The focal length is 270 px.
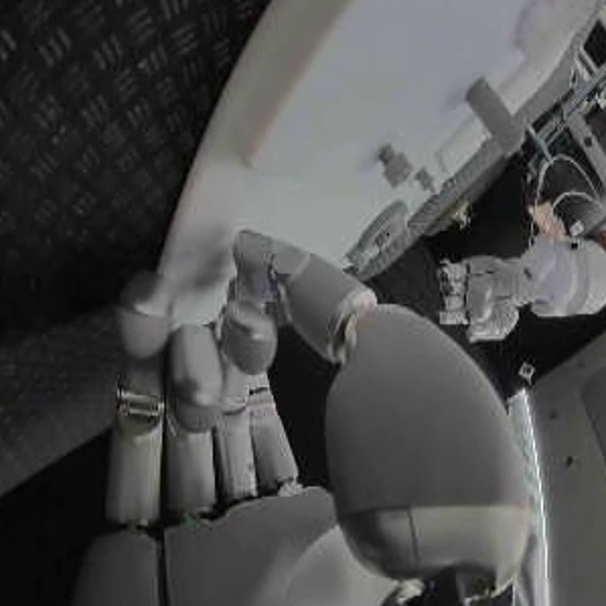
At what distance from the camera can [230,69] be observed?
0.214ft

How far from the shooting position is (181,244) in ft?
0.312

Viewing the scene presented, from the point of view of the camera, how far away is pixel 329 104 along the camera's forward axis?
0.072 m

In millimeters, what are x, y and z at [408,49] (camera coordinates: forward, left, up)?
(69, -32, 64)

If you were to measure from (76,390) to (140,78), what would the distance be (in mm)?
128

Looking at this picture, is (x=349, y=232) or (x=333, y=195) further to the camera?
(x=349, y=232)

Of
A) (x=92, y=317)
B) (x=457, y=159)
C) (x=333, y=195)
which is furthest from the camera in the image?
(x=457, y=159)

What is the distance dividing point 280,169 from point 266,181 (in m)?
0.021

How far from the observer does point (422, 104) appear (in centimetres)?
10.4

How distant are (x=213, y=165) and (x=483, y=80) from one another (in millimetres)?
141

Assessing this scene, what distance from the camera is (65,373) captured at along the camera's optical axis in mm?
96

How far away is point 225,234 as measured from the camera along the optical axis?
0.113 meters

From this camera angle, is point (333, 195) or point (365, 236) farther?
point (365, 236)

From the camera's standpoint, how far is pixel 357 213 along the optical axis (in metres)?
0.216

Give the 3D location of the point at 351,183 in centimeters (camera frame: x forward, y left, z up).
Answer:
(12.6, -2.3, 4.6)

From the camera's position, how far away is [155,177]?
7.4 centimetres

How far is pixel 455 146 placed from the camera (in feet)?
0.713

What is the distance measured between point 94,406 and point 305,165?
168mm

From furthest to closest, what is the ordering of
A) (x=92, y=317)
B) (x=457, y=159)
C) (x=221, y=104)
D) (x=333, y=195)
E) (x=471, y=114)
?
1. (x=457, y=159)
2. (x=471, y=114)
3. (x=333, y=195)
4. (x=92, y=317)
5. (x=221, y=104)

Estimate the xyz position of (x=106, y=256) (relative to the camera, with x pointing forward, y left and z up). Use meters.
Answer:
(0.078, 0.066, 0.014)

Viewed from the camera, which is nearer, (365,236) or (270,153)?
(270,153)

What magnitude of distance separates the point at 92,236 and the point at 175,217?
0.029 m

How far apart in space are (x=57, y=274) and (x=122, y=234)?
0.024 metres
